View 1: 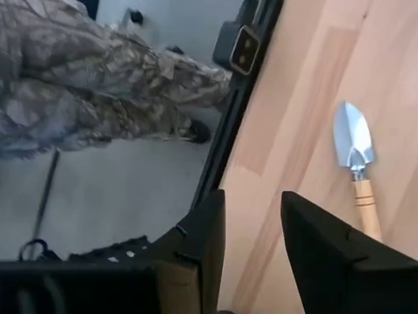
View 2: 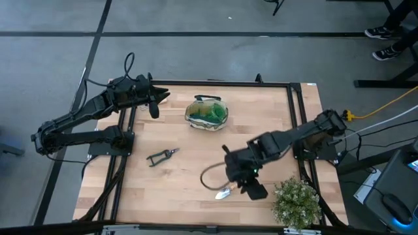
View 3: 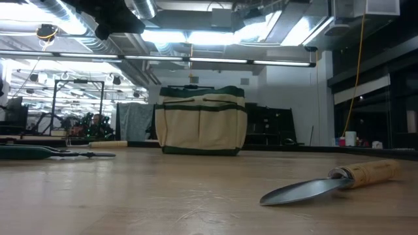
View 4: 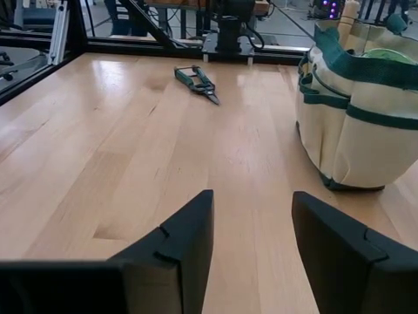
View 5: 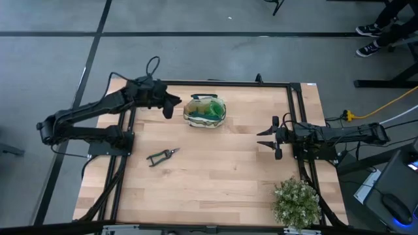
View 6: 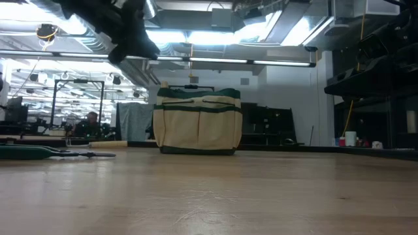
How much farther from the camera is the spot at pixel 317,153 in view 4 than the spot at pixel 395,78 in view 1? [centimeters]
4.8
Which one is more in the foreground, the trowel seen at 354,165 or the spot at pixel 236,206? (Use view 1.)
trowel seen at 354,165
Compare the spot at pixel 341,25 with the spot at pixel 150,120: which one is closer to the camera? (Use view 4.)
spot at pixel 341,25
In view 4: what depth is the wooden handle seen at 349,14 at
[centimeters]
31.2
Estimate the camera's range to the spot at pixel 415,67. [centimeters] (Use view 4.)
21.2
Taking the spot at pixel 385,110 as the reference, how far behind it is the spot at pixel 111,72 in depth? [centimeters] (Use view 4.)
36.1
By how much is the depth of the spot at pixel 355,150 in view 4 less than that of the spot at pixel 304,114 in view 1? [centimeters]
4.8
